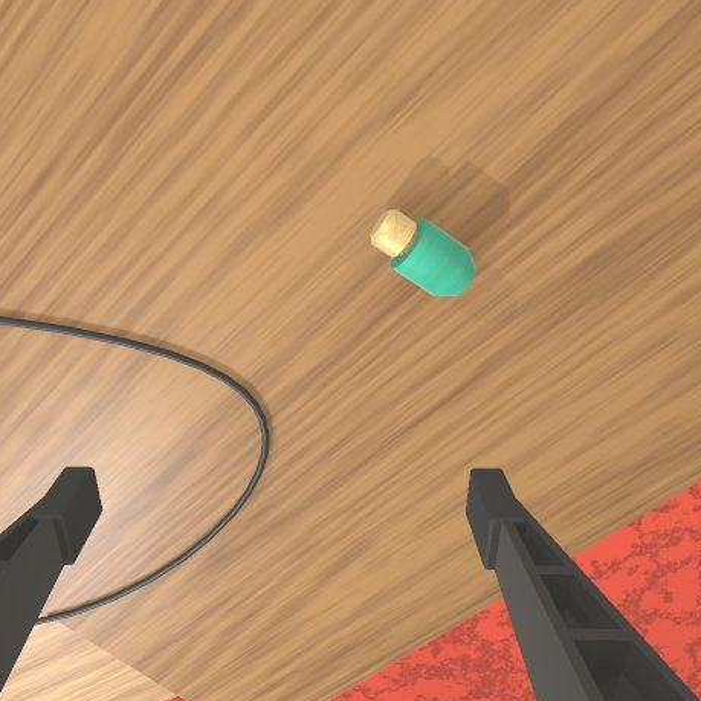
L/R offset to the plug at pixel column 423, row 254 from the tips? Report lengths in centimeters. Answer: right by 4.5
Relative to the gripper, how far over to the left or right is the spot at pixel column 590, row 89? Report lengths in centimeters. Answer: right by 10.3
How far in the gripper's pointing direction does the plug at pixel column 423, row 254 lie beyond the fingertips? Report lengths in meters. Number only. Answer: 0.114
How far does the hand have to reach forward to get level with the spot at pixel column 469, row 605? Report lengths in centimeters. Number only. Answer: 14.3
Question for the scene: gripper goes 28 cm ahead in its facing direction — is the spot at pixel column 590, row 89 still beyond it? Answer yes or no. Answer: No.
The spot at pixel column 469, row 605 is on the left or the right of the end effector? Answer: right
